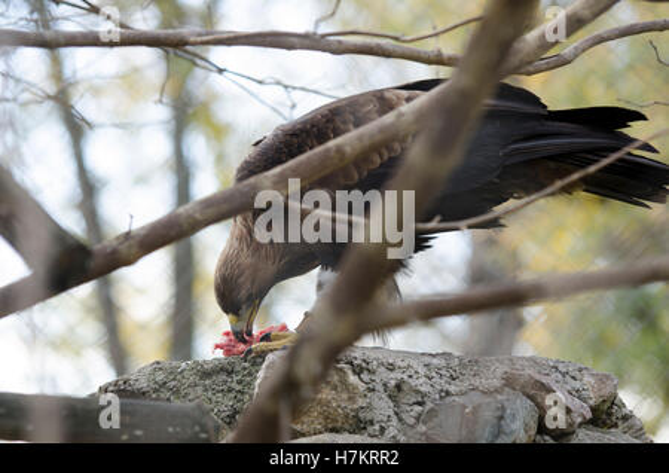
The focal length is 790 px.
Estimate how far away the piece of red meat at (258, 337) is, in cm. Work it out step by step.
Edges: (214, 342), (291, 333)
True size ~ 29.8 cm
Size in pixels = sqrt((291 - 214)**2 + (342 - 333)**2) = 78 px
Distance = focal length * true size / size in pixels = 790 * 29.8 / 78 = 301.8 cm
